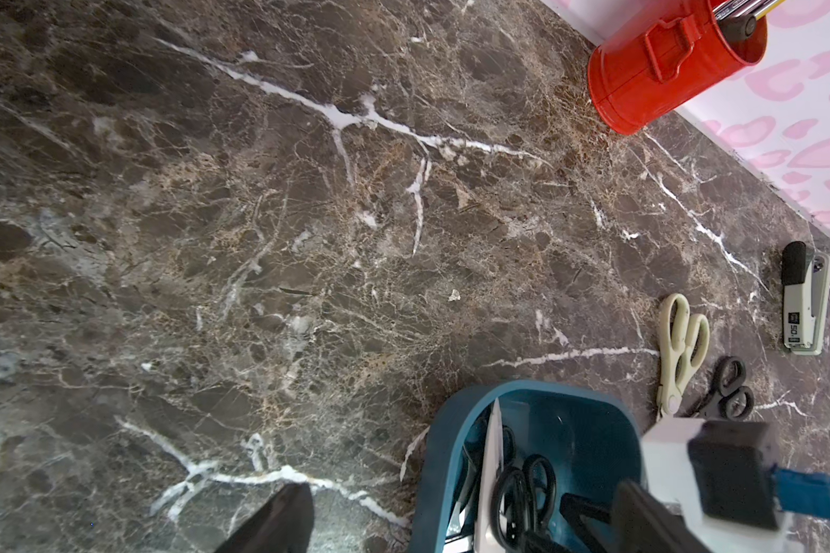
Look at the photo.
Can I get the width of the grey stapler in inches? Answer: 2.4
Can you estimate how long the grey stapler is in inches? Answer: 5.8
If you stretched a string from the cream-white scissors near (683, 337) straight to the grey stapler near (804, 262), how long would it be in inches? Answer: 11.5
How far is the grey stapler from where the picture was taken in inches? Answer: 20.1
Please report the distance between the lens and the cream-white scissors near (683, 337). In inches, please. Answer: 15.3
